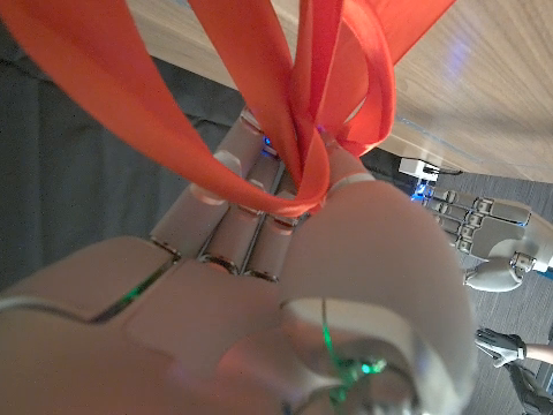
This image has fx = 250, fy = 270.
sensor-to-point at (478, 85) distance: 10 inches
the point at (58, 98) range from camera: 21 inches
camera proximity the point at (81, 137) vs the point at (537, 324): the point at (81, 137)
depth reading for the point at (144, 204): 26 inches
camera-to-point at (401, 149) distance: 29 inches
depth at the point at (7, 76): 20 inches
